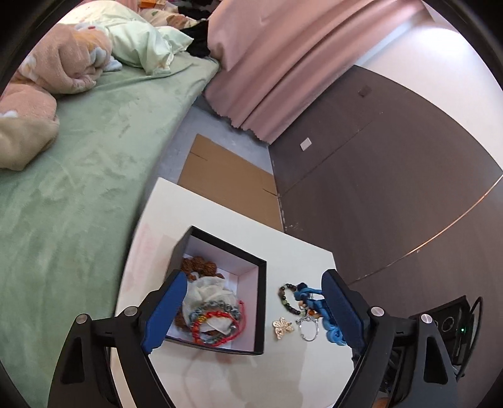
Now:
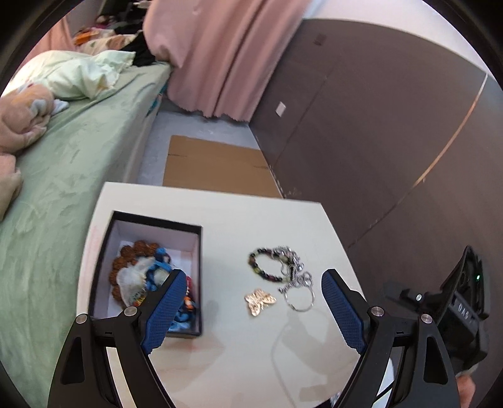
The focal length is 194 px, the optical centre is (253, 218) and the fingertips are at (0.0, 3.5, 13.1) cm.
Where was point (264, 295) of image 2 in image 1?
[286, 324]
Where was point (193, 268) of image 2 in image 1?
[246, 294]
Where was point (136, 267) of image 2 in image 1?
[195, 283]
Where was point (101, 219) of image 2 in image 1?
[154, 219]
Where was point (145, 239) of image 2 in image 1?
[203, 256]
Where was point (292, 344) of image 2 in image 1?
[301, 367]
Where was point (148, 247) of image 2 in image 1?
[207, 265]
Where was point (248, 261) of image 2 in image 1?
[278, 293]
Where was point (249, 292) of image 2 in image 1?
[276, 319]
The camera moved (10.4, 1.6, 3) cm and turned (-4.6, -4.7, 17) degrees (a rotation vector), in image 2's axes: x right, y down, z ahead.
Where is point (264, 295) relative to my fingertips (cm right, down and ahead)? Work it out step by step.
Same point in image 1: (286, 324)
Lens distortion: too large to triangulate
Depth ~ 24.6 cm
Right of the camera ~ 1.5 cm
Down from the camera ~ 10.5 cm
Offset = (right, down, depth) - fingertips = (1.5, 10.5, 24.6) - (0.0, 3.5, 13.1) = (1.5, 7.0, 11.5) cm
Between the fingers? no
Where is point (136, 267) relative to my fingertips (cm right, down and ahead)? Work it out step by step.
Same point in image 1: (195, 283)
Lens distortion: too large to triangulate
Depth ~ 18.1 cm
Right of the camera ~ -12.9 cm
Down from the camera ~ 5.5 cm
Offset = (right, down, depth) - fingertips = (-12.9, 5.5, 18.1) - (0.0, 3.5, 13.1) = (-12.9, 2.0, 5.0) cm
Between the fingers? no
